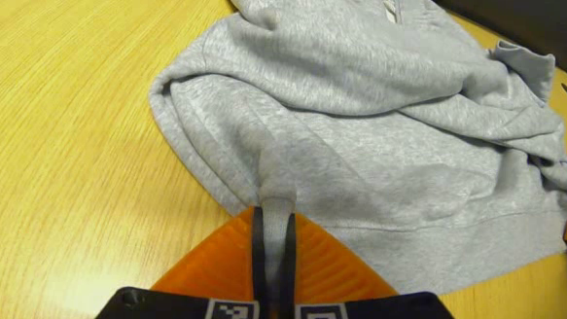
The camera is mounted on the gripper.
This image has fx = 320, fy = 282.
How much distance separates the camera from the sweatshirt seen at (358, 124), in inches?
8.1
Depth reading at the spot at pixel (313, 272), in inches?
4.1
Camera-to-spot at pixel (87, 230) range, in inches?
4.9
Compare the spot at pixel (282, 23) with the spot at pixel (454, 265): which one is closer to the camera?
spot at pixel (454, 265)
